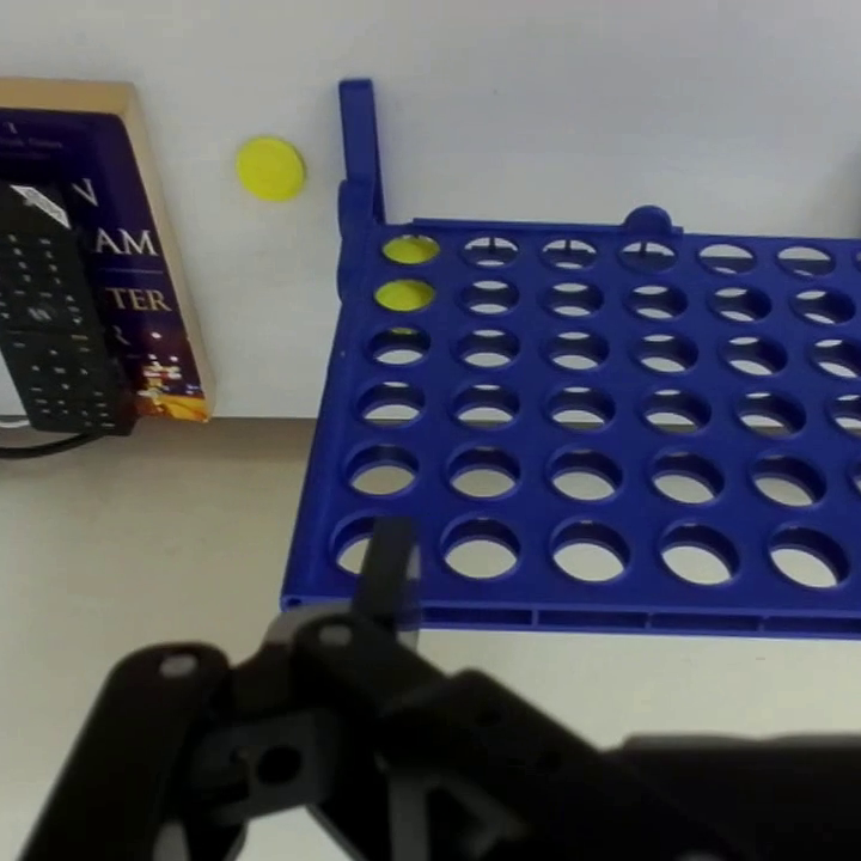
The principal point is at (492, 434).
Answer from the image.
> From the gripper camera's point of view, where exactly is the yellow disc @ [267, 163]? Please answer with x, y, z in cm using the axes x right, y down, z forward.
(-10.9, -13.2, 42.3)
